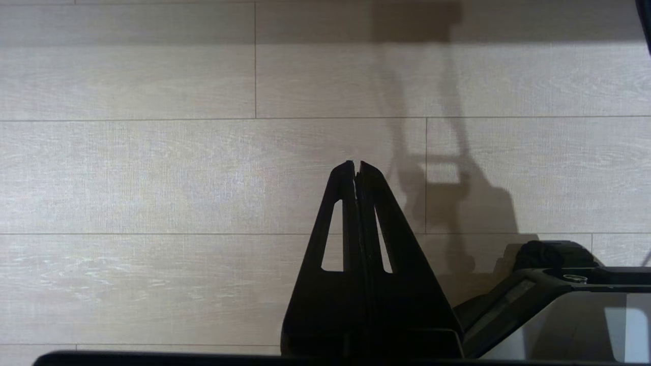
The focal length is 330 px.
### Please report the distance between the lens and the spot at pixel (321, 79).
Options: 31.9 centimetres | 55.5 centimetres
55.5 centimetres

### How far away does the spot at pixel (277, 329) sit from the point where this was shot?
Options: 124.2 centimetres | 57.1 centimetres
57.1 centimetres

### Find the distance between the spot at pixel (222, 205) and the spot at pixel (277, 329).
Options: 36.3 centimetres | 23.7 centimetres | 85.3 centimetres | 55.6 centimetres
23.7 centimetres

